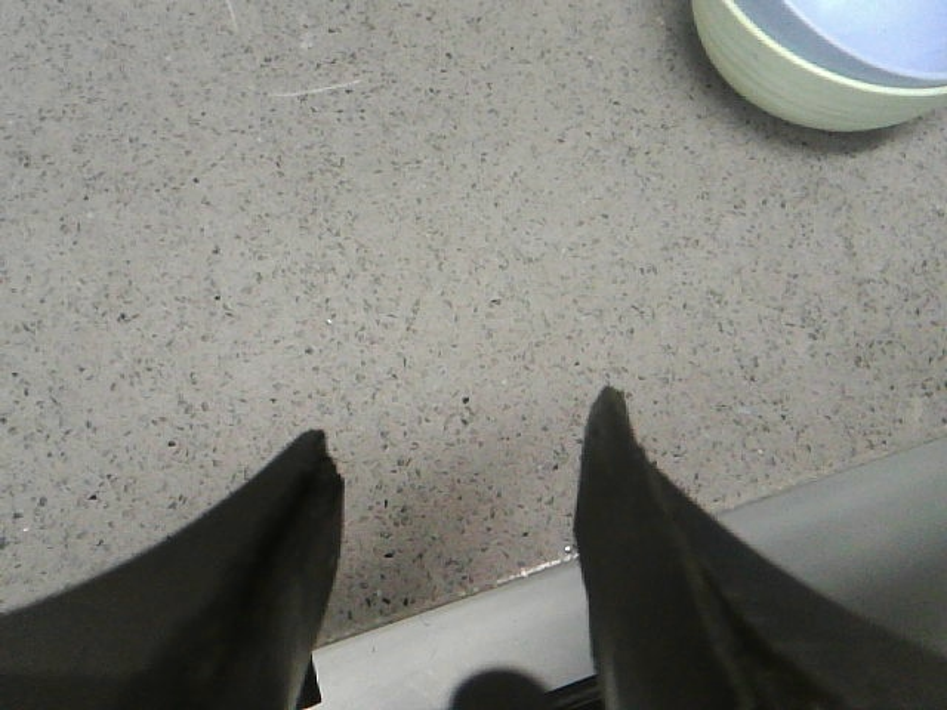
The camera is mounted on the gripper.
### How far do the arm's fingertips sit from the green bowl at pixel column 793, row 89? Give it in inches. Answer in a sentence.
The separation between the fingertips and the green bowl at pixel column 793, row 89 measures 9.5 inches.

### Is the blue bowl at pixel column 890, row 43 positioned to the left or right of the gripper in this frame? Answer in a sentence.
To center on the blue bowl at pixel column 890, row 43, the arm must translate right.

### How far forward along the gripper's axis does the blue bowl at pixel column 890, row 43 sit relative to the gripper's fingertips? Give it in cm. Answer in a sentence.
The remaining forward travel before the fingers are even with the blue bowl at pixel column 890, row 43 is 25.6 centimeters.

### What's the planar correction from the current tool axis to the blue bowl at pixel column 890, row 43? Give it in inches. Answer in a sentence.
To center the blue bowl at pixel column 890, row 43 on the tool axis, the gripper moves 7.5 inches right and 2.9 inches up.

